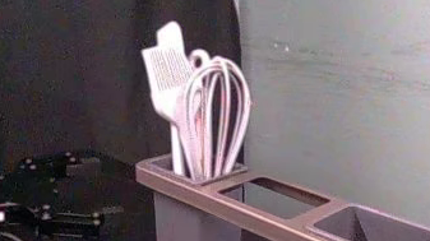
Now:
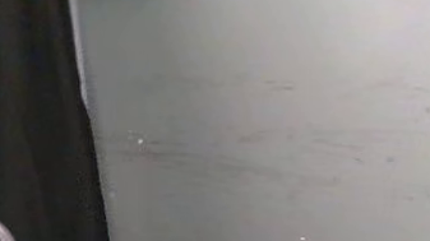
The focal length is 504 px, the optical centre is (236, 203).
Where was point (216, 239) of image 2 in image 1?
[352, 151]
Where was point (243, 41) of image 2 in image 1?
out of view
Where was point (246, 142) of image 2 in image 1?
[400, 54]
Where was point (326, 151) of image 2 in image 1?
out of view
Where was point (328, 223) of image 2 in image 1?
out of view
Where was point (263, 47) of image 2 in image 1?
out of view
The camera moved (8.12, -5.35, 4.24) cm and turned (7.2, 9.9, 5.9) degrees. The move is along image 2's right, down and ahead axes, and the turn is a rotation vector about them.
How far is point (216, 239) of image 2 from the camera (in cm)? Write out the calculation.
In image 1: (352, 151)
Lens distortion: small
Corrected for the turn = (352, 151) rotated by (-7.2, -9.9, -5.9) degrees = (260, 208)
Parallax in x = 260 − 216 = 44 px
Pixels from centre = 260 − 236 = 24 px
Depth = (focal length × move right − pixels from centre × move ahead) / parallax = (504 × 8.12 − 24 × 4.24) / 44 = (4092.48 − 101.76) / 44 = 3990.72 / 44 = 90.7 cm
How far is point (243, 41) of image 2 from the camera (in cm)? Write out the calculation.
In image 1: out of view, so can't triangulate
Estimated depth ≈ 76.3 cm
